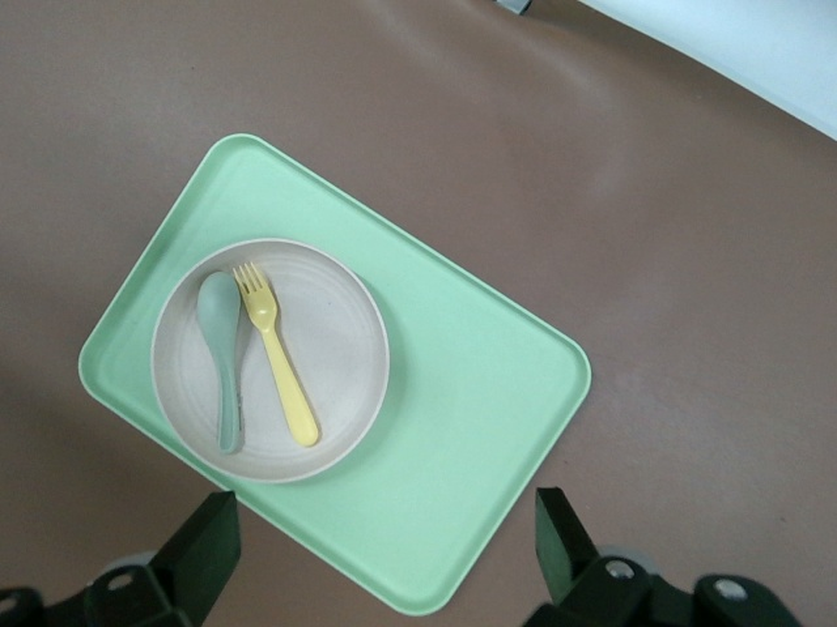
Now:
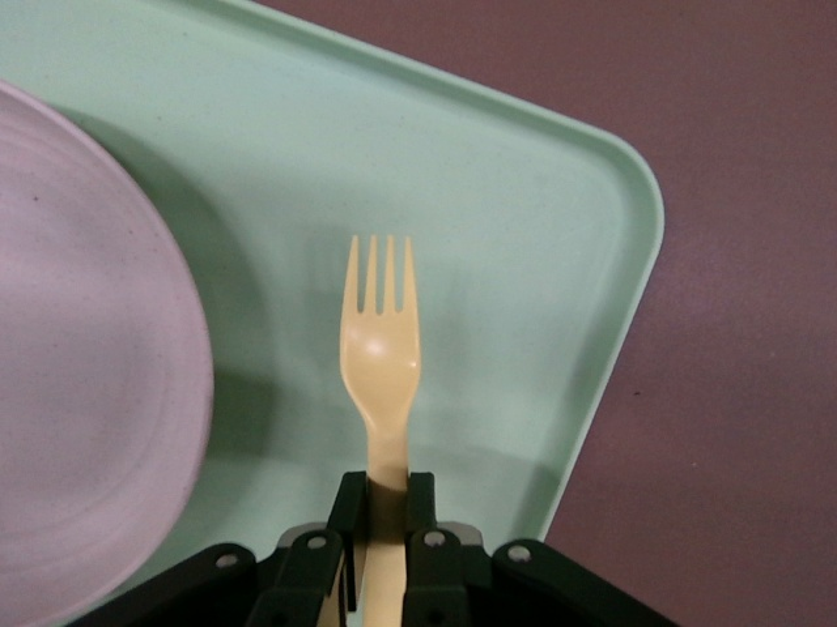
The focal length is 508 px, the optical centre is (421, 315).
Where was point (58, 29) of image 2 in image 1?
[361, 241]
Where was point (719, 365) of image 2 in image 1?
[609, 459]
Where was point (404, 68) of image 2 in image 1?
[494, 291]
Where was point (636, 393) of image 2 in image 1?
[565, 462]
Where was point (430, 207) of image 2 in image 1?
[490, 349]
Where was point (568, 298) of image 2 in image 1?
[541, 406]
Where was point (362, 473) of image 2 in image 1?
on the gripper
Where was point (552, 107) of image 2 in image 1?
[553, 321]
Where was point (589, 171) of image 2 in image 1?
[563, 352]
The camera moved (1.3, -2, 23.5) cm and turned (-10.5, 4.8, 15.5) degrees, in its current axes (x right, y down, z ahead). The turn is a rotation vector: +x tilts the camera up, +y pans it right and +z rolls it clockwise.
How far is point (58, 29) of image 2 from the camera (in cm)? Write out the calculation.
In image 1: (361, 241)
Lens distortion: small
With the camera's turn undone = (361, 241) rotated by (10.5, -4.8, -15.5) degrees = (282, 168)
Shift in x = 282 - 58 = 224 px
Pixels from centre = 282 - 421 = -139 px
Depth = (focal length · move right - pixels from centre · move ahead) / shift = (508 · 1.3 - (-139) · 23.5) / 224 = (660.4 - (-3266.5)) / 224 = 3926.9 / 224 = 17.5 cm
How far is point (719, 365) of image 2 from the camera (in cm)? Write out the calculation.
In image 1: (609, 459)
Lens distortion: small
With the camera's turn undone = (609, 459) rotated by (10.5, -4.8, -15.5) degrees = (576, 314)
Shift in x = 576 - 719 = -143 px
Pixels from centre = 576 - 421 = 155 px
Depth = (focal length · move right - pixels from centre · move ahead) / shift = (508 · 1.3 - 155 · 23.5) / (-143) = (660.4 - 3642.5) / (-143) = -2982.1 / (-143) = 20.9 cm
